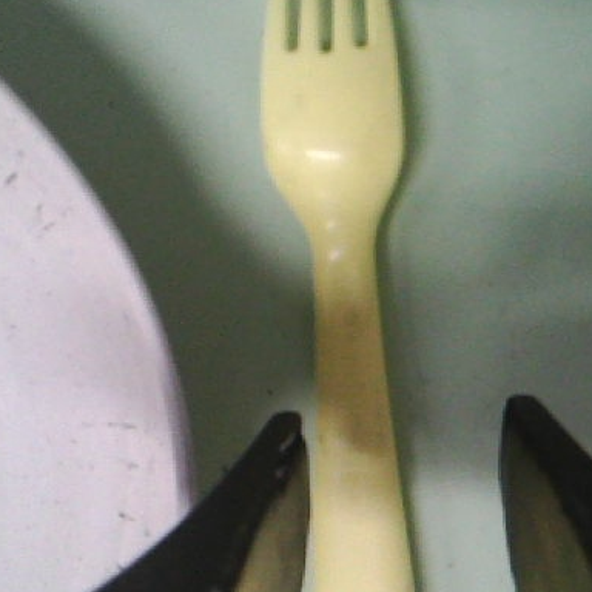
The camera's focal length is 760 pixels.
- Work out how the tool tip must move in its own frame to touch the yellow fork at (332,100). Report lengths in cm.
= 1.5 left, 4.9 up, 4.0 forward
